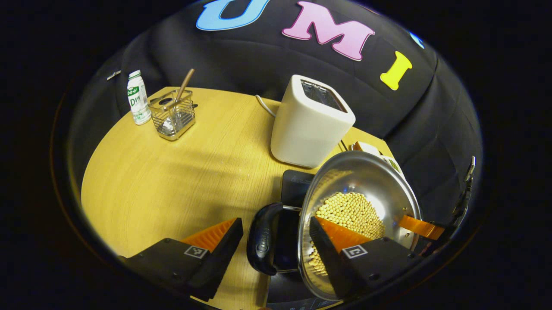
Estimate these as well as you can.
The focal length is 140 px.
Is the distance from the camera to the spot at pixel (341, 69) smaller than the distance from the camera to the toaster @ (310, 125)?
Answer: no
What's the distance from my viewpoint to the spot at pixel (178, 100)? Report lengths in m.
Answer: 0.218 m
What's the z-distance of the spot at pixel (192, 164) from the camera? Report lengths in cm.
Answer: 24.3 cm
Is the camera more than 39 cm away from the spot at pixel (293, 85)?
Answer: no
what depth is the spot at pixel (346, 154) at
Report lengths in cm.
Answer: 18.9 cm
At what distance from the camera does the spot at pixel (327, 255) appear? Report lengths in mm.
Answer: 80 mm
